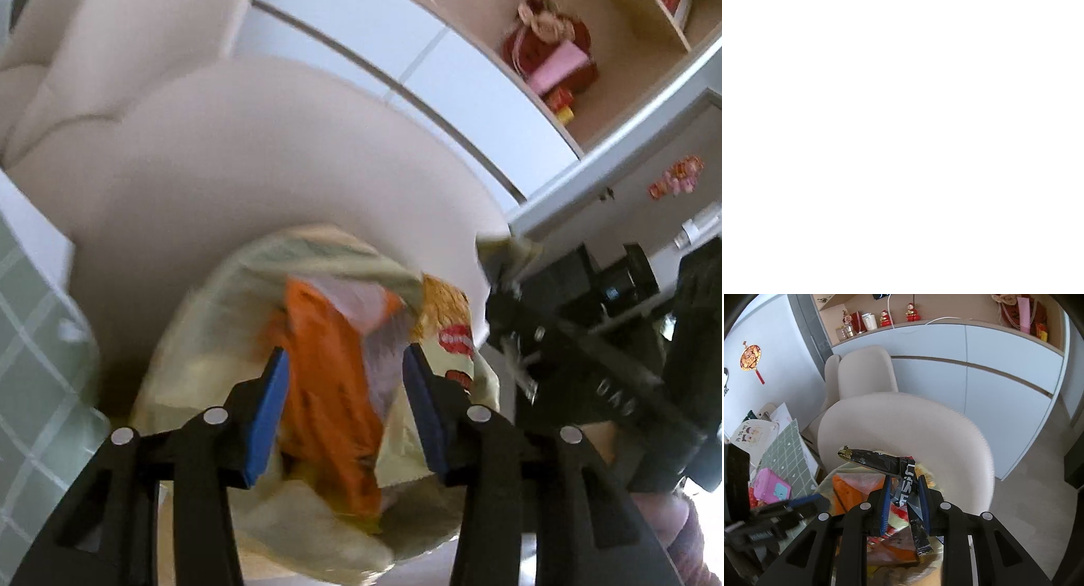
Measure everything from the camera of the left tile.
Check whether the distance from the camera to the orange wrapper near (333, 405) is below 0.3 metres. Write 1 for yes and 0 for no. 1
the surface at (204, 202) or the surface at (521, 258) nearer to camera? The surface at (521, 258).
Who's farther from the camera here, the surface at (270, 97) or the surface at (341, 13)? The surface at (341, 13).
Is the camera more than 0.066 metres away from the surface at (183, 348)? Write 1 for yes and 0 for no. 1
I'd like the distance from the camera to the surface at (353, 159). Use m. Roughly 0.199 metres.
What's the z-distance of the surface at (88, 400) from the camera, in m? Roughly 0.135 metres.
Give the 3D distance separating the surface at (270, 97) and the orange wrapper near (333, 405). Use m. Roughly 0.172 metres.
